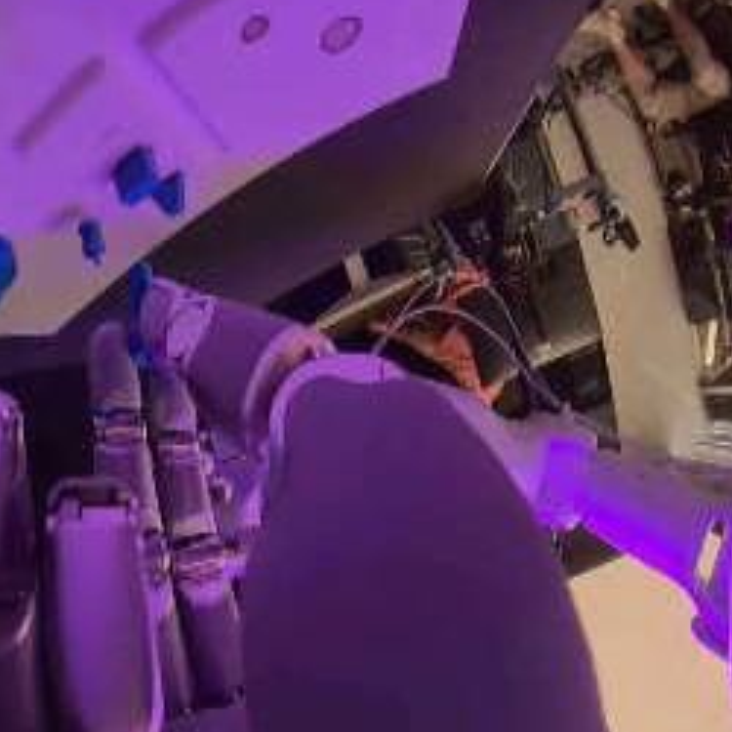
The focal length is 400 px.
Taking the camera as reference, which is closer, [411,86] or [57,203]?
[57,203]

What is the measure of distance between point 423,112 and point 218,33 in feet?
0.739

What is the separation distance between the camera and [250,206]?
343mm

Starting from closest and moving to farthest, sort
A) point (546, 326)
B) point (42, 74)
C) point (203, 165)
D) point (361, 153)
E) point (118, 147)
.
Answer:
point (42, 74) < point (118, 147) < point (203, 165) < point (361, 153) < point (546, 326)

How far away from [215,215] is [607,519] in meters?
0.525

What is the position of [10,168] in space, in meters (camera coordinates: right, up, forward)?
(-0.154, 0.086, 0.128)

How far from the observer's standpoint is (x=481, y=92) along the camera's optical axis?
34.0cm

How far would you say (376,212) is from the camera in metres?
0.557

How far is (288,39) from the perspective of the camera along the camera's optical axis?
6.84 inches

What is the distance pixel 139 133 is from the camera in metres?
0.172

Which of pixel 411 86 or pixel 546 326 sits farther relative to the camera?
pixel 546 326

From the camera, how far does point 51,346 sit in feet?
1.080

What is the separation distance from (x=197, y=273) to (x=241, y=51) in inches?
11.16

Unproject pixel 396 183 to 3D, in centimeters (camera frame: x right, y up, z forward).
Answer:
(4.3, 17.9, 48.1)

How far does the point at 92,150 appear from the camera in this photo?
0.523ft

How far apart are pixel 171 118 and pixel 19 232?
0.336 feet

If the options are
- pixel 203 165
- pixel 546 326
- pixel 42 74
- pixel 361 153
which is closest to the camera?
pixel 42 74

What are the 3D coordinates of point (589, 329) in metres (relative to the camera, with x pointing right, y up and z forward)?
(0.882, 0.145, 1.482)

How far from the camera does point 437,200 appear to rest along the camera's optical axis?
63.8 cm

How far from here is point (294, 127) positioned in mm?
258

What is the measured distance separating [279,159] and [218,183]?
0.050m

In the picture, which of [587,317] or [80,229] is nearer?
[80,229]

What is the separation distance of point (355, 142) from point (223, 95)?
159 millimetres
